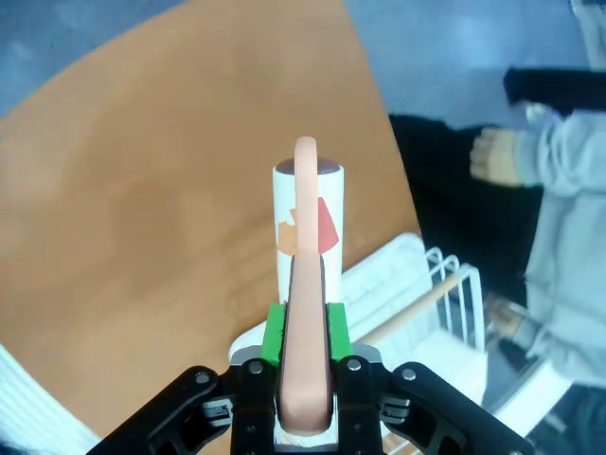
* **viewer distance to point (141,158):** 32.2 centimeters
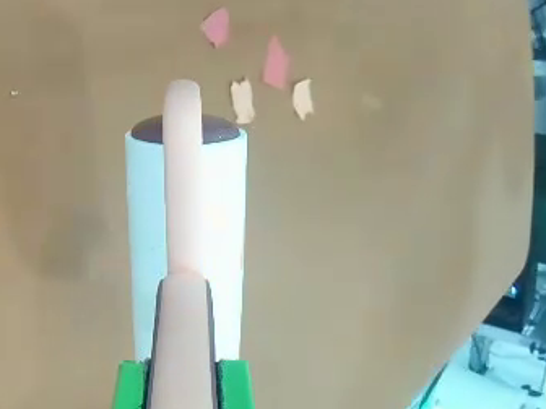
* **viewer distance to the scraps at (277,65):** 40.2 centimeters
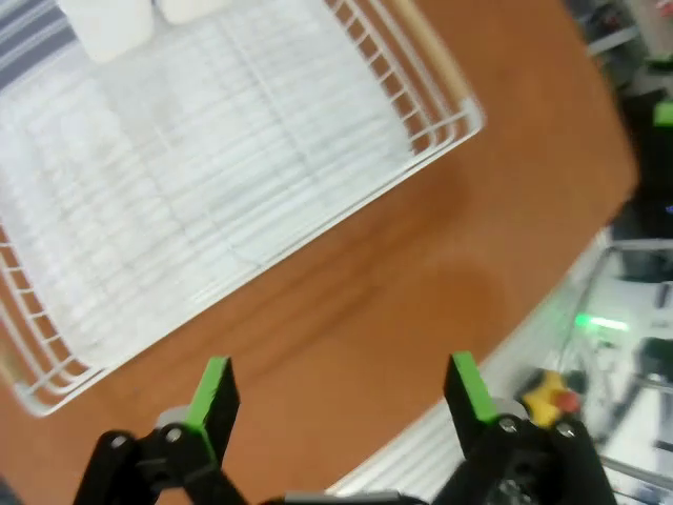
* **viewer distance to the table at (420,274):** 44.2 centimeters
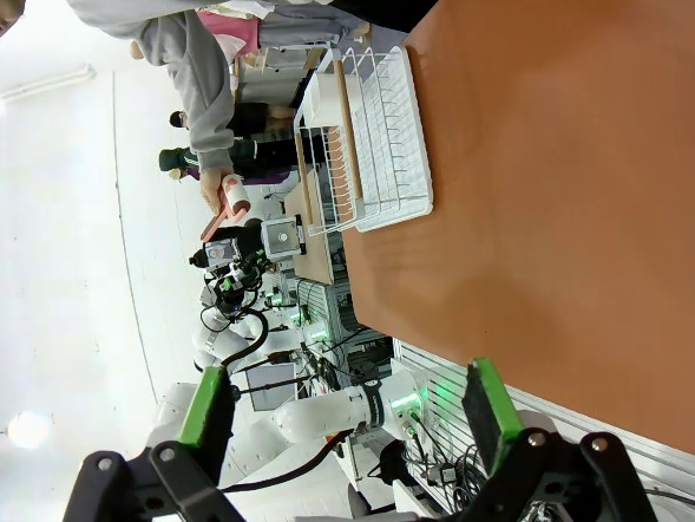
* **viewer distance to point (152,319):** 321.9 centimeters
